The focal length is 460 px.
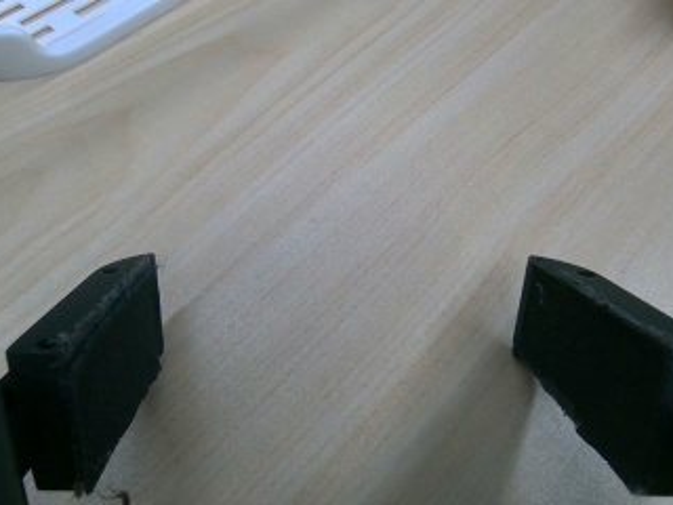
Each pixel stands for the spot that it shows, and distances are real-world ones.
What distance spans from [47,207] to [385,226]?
90 mm

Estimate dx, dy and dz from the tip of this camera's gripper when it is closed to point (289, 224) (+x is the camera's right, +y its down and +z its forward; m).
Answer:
(-0.013, -0.015, 0.005)

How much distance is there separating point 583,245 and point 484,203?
0.03 m

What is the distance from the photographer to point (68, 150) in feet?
0.41

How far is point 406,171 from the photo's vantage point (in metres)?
0.13

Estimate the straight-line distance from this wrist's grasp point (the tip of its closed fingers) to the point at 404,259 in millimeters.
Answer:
18

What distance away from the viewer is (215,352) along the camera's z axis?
0.335 feet

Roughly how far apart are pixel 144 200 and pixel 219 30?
0.236ft

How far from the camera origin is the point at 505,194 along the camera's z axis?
0.13 metres

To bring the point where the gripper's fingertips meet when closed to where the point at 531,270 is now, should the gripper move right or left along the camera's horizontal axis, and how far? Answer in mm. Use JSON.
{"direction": "right", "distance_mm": 36}

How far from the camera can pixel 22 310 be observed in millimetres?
102

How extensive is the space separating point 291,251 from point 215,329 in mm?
27

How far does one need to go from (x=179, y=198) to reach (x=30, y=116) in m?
0.06

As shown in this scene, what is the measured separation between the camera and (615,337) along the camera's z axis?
0.07m

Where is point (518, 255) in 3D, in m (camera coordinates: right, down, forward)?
(0.046, 0.001, 0.120)

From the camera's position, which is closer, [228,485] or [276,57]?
[228,485]

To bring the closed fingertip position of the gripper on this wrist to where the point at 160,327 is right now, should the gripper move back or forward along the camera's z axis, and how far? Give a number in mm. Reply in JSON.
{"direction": "back", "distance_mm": 21}

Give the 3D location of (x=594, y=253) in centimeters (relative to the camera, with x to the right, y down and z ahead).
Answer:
(6.6, 0.0, 12.2)

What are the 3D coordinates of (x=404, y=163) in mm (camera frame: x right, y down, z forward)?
(19, -25, 132)

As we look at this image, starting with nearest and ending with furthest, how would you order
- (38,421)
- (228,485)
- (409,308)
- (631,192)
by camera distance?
(38,421) → (228,485) → (409,308) → (631,192)

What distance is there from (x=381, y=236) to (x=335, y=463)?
5.5 cm

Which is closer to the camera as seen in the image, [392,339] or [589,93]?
[392,339]

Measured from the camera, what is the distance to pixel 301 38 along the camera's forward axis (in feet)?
0.51

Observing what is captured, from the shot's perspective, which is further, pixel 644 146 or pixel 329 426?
pixel 644 146

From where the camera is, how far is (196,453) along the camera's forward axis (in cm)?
9.2

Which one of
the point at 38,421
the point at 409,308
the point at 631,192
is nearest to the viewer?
the point at 38,421

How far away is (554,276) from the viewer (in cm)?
8.3
